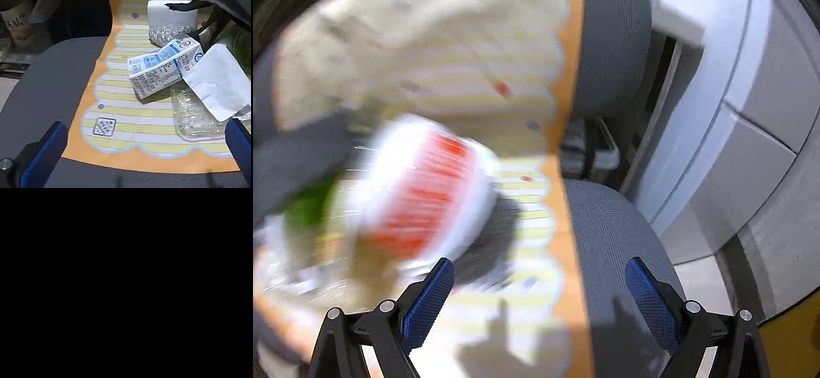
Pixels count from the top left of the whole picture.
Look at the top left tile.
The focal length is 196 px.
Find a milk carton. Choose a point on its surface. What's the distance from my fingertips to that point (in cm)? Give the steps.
Where the fingertips would meet: pixel (145, 120), depth ≈ 13.1 cm
Milk carton: pixel (163, 67), depth ≈ 26.0 cm
Ahead = object depth - fingertip depth = 26.0 - 13.1 = 12.9 cm
Right of the fingertips ≈ 2.4 cm
Down from the fingertips ≈ -3.7 cm
Straight-line distance = √(ahead² + right² + down²) = √(12.9² + 2.4² + (-3.7)²) = 13.6 cm
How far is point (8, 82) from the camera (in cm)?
95.9
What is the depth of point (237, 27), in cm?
25.6
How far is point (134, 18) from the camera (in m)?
0.444
